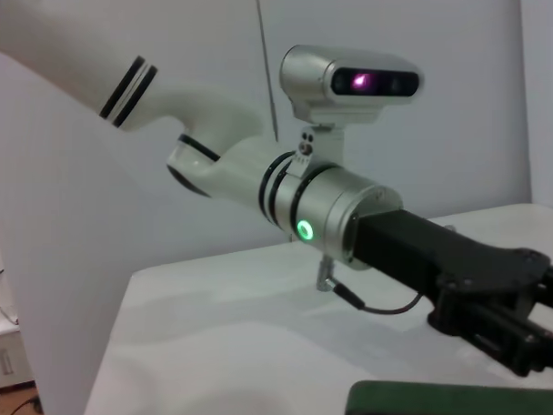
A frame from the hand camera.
Prompt: i need the depth for the point at (64,78)
Response: 378 mm

Prompt: Work out how far the point at (422,186) is from the camera's viewpoint.
Response: 789 mm

Prompt: depth of the point at (396,333)
Response: 459 mm

Prompt: camera to the point at (6,67) distance pls
Response: 657 mm

Prompt: Which object lies further away from the lens, the point at (373,192) or the point at (168,380)?
Response: The point at (168,380)

Prompt: i need the depth for the point at (63,179)
Response: 696 mm

